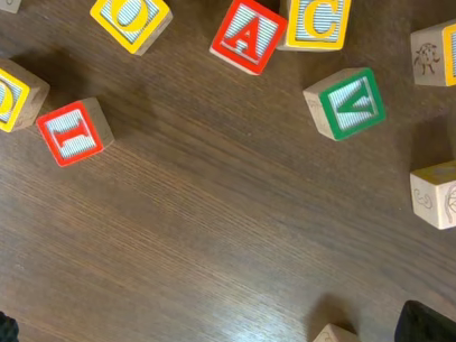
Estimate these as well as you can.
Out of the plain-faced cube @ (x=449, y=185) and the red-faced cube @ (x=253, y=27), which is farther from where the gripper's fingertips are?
The plain-faced cube.
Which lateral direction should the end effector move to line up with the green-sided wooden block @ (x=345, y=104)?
Right.
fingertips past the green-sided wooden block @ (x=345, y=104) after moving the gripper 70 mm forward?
No.
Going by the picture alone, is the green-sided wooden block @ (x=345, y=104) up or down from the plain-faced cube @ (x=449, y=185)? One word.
Up.
